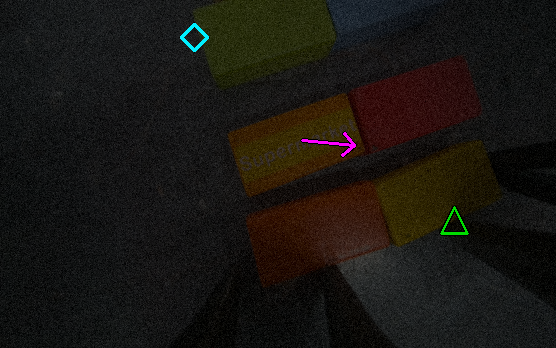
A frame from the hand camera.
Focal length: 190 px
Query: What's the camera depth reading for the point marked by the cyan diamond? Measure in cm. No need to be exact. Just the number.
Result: 10
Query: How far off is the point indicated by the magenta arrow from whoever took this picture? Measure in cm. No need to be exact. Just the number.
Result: 9
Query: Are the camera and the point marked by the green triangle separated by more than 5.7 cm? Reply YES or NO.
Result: YES
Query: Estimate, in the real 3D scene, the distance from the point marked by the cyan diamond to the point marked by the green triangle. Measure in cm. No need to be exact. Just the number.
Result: 16
